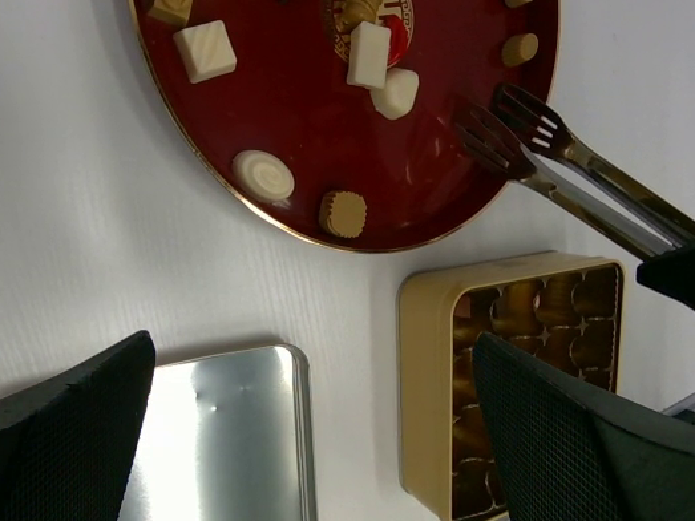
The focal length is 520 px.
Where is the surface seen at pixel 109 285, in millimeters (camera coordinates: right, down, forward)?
(-130, 13, 278)

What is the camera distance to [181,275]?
29.8 centimetres

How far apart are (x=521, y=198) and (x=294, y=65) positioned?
21.8cm

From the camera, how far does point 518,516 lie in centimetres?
11.7

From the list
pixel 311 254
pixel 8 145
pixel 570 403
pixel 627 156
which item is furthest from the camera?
pixel 627 156

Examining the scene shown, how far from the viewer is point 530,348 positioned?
39.0cm

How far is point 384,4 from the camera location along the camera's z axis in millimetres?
339

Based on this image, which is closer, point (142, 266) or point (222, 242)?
point (142, 266)

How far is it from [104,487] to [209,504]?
239 millimetres

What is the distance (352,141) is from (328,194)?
0.043 meters

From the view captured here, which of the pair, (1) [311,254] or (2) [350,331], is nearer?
(1) [311,254]

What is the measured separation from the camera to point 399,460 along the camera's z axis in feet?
1.312

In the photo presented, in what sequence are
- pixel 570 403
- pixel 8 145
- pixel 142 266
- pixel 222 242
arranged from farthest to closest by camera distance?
pixel 222 242 → pixel 142 266 → pixel 8 145 → pixel 570 403

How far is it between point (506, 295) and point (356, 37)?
0.199 m

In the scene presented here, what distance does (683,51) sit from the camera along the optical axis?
0.516 metres

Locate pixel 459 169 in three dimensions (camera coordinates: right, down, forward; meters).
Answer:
(0.081, -0.066, 0.388)

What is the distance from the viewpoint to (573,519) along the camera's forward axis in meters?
0.093

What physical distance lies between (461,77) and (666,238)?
0.566 feet

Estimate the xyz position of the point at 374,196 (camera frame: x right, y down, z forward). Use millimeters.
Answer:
(18, -43, 354)

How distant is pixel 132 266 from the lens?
283mm

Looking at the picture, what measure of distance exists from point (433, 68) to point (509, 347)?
28.4 centimetres

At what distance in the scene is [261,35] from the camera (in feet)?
0.993

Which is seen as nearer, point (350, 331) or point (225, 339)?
point (225, 339)
